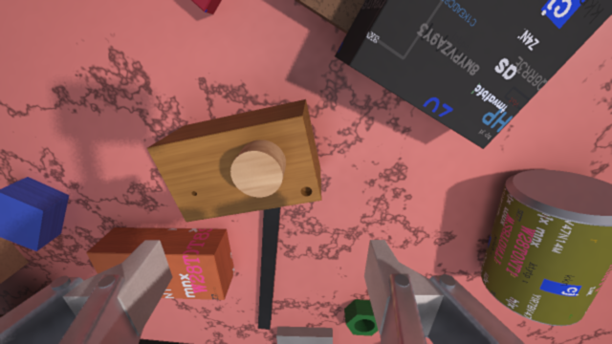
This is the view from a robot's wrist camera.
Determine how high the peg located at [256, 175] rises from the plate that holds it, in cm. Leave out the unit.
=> 1.9
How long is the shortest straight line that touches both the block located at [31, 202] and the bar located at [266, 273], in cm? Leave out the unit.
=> 19.8
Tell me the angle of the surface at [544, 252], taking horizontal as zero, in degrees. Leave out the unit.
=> 45
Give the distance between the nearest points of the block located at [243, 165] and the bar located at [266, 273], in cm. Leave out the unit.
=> 1.0
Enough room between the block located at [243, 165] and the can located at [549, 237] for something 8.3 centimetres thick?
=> Yep.
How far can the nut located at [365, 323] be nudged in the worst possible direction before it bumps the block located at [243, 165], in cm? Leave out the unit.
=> 18.2
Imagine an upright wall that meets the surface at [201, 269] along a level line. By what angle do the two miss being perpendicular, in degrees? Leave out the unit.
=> 0
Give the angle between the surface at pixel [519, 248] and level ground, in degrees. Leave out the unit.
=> 66
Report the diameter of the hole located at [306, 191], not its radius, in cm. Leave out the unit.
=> 0.8
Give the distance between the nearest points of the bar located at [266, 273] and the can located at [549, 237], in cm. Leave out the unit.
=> 18.7
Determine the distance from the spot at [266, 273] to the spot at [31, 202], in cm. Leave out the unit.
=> 23.0
